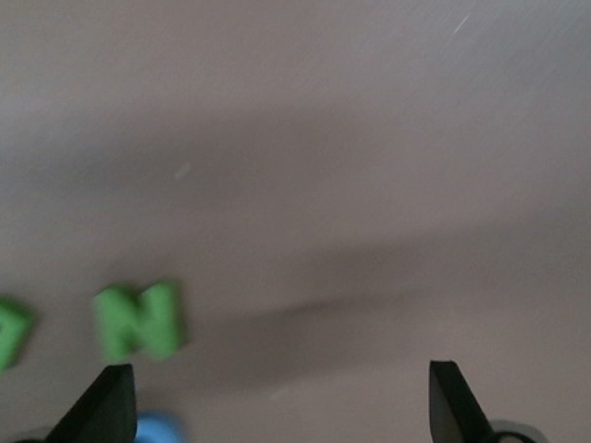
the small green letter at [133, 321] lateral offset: Left by 64 mm
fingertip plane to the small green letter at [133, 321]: 52 mm
